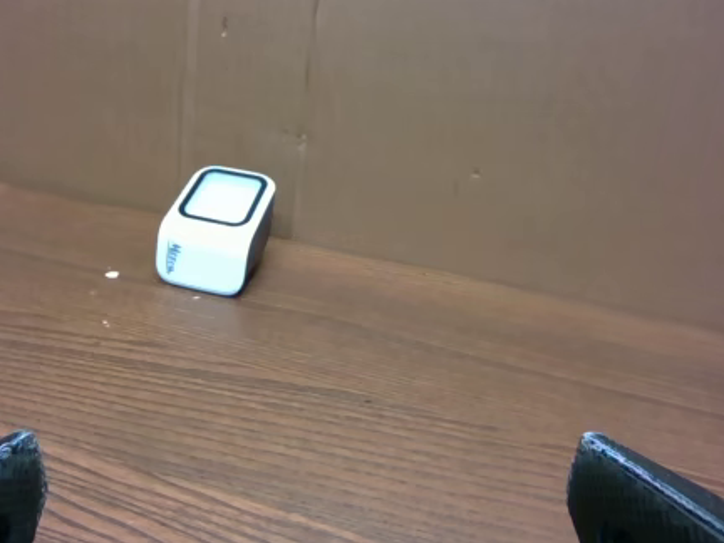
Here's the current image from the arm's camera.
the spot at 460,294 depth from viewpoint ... 600 mm
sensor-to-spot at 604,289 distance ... 630 mm
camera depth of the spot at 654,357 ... 547 mm
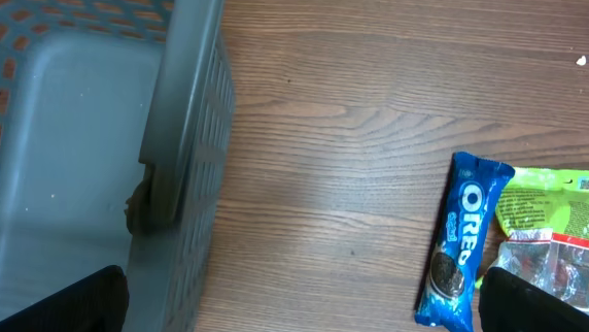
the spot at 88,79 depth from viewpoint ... 372 mm
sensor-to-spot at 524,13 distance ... 396 mm
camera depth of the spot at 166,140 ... 113 mm
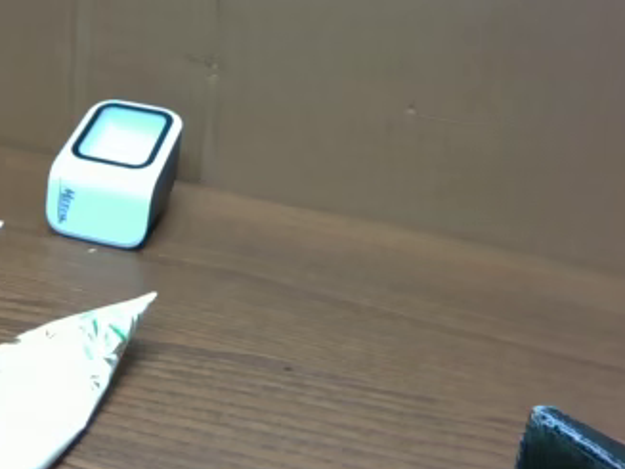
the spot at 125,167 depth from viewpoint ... 492 mm
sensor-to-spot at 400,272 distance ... 560 mm
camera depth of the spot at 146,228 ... 494 mm
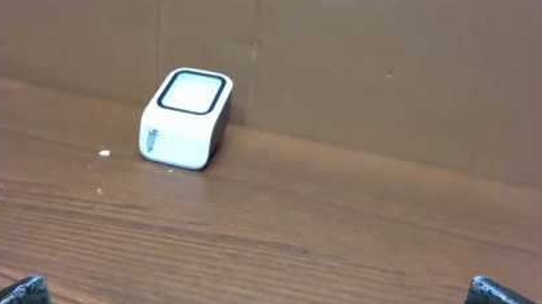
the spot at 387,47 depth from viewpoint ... 579 mm
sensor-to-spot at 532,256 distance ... 455 mm
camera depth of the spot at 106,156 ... 518 mm
